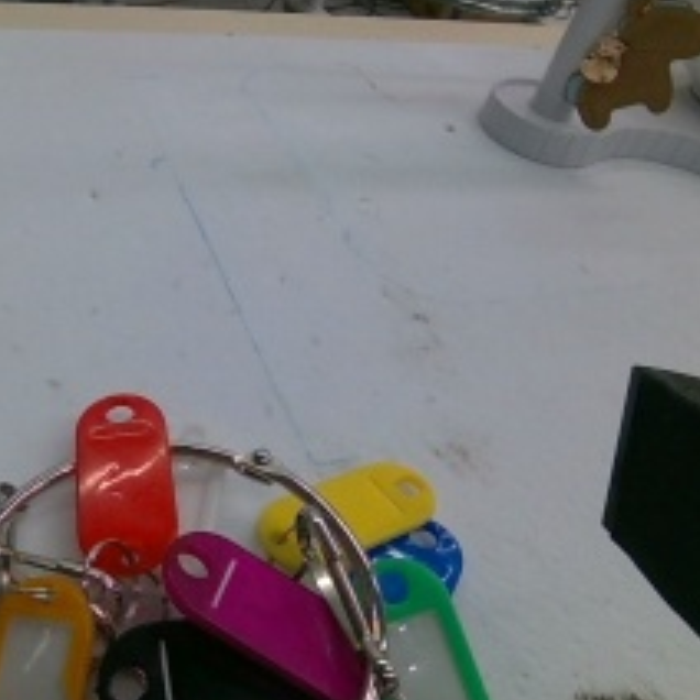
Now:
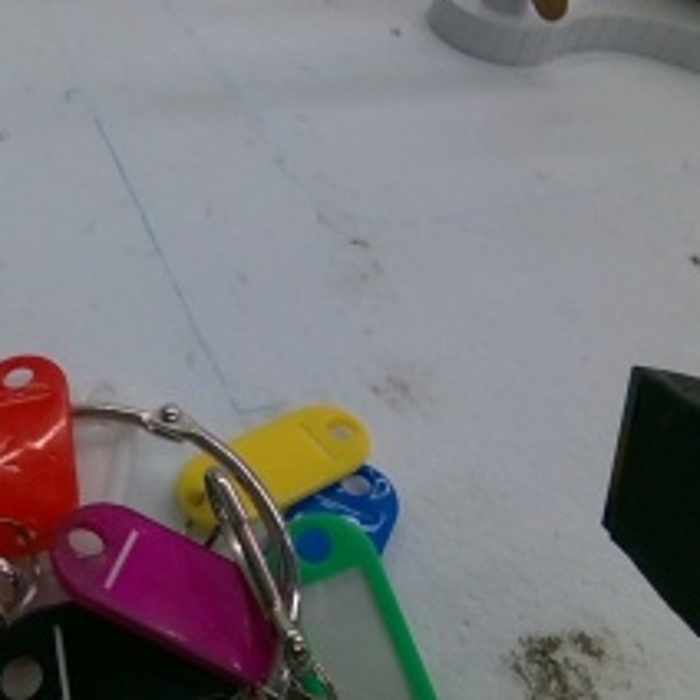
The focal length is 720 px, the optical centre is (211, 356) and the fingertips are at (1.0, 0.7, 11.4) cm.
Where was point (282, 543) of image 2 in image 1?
[368, 579]
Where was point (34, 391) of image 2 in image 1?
[135, 426]
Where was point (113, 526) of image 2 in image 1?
[216, 553]
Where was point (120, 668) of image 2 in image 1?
[219, 684]
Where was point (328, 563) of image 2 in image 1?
[406, 604]
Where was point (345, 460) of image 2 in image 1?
[412, 515]
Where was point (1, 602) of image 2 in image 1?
[111, 616]
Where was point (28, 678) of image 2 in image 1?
[134, 687]
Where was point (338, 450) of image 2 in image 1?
[406, 505]
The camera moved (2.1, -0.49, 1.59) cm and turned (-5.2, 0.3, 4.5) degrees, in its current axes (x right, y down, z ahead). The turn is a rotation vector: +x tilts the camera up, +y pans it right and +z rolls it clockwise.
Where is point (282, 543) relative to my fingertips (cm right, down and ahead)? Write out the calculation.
Same point in image 1: (368, 579)
Lens distortion: small
With the camera's turn undone = (368, 579) rotated by (5.2, -0.3, -4.5) degrees = (375, 497)
Disparity in x = 375 − 282 = 93 px
Pixels from centre = 375 − 211 = 164 px
Depth = (focal length × move right − pixels from centre × move ahead) ÷ disparity = (720 × 2.1 − 164 × 1.59) ÷ 93 = (1512 − 260.76) ÷ 93 = 1251.24 ÷ 93 = 13.5 cm
Right of the camera = (x − centre x) × depth ÷ focal length = (282 − 211) × 13.5 ÷ 720 = 1.3 cm
Down from the camera = (y − centre y) × depth ÷ focal length = (543 − 356) × 13.5 ÷ 720 = 3.5 cm
Offset = (right, down, depth) − fingertips = (1.3, 3.5, 13.5) − (1.0, 0.7, 11.4) = (0.3, 2.8, 2.1) cm
Between the fingers? no
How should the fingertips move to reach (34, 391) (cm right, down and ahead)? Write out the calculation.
Same point in image 1: (135, 426)
Lens distortion: small
With the camera's turn undone = (135, 426) rotated by (5.2, -0.3, -4.5) degrees = (135, 366)
Disparity in x = 135 − 34 = 101 px
Pixels from centre = 135 − 211 = -76 px
Depth = (focal length × move right − pixels from centre × move ahead) ÷ disparity = (720 × 2.1 − (-76) × 1.59) ÷ 101 = (1512 − (-120.84)) ÷ 101 = 1632.84 ÷ 101 = 16.2 cm
Right of the camera = (x − centre x) × depth ÷ focal length = (34 − 211) × 16.2 ÷ 720 = -4.0 cm
Down from the camera = (y − centre y) × depth ÷ focal length = (391 − 356) × 16.2 ÷ 720 = 0.8 cm
Offset = (right, down, depth) − fingertips = (-4.0, 0.8, 16.2) − (1.0, 0.7, 11.4) = (-5.0, 0.1, 4.8) cm
Between the fingers? no
